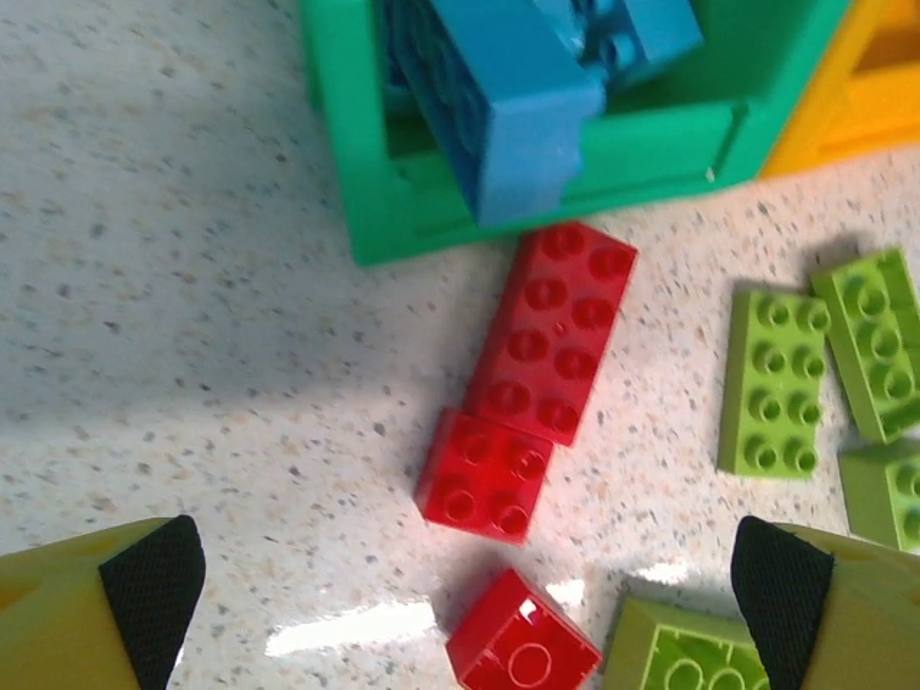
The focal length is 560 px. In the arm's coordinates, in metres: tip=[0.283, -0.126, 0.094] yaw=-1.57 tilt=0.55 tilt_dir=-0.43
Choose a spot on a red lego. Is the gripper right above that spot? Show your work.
Red lego: pixel (544, 348)
Spot straight below the gripper: (402, 462)
Error right in the image ≈ 0.037 m
Error up in the image ≈ 0.035 m
Image right, in the arm's axes = (cos(yaw), sin(yaw)) = (cos(-1.57), sin(-1.57)) = (0.001, -1.000)
Image up, in the arm's axes = (-sin(yaw), cos(yaw)) = (1.000, 0.001)
Move = error right × image right + error up × image up = 0.037 × (0.001, -1.000) + 0.035 × (1.000, 0.001) = (0.035, -0.037) m
Target = tip + move = (0.283, -0.126) + (0.035, -0.037) = (0.318, -0.163) m
Length of the move = √(0.035² + (-0.037)²) = 0.051 m
Lined up (within 0.02 m)? 0.051 ≥ 0.02, so no
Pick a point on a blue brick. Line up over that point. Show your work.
Blue brick: pixel (506, 99)
Spot straight below the gripper: (402, 462)
Error right in the image ≈ 0.005 m
Error up in the image ≈ 0.075 m
Image right, in the arm's axes = (cos(yaw), sin(yaw)) = (cos(-1.57), sin(-1.57)) = (0.001, -1.000)
Image up, in the arm's axes = (-sin(yaw), cos(yaw)) = (1.000, 0.001)
Move = error right × image right + error up × image up = 0.005 × (0.001, -1.000) + 0.075 × (1.000, 0.001) = (0.075, -0.005) m
Target = tip + move = (0.283, -0.126) + (0.075, -0.005) = (0.358, -0.131) m
Length of the move = √(0.075² + (-0.005)²) = 0.075 m
Lined up before moving (within 0.02 m)? 0.075 ≥ 0.02, so no
